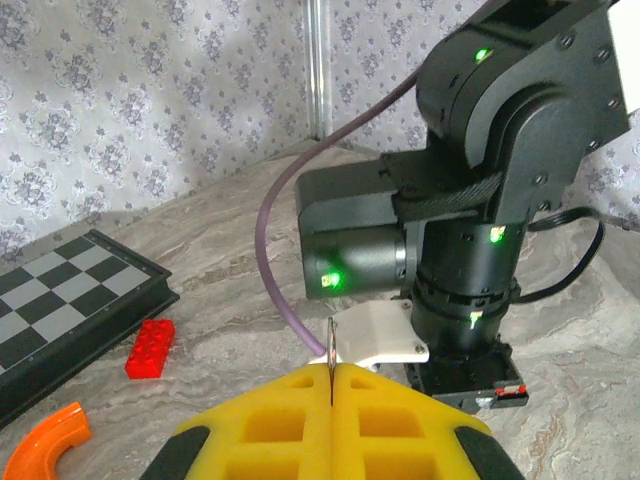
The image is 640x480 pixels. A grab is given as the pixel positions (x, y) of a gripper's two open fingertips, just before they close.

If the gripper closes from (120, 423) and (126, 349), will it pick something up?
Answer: No

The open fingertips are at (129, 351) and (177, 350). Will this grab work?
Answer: Yes

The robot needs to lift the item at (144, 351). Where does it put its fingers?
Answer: [[120, 350], [185, 356]]

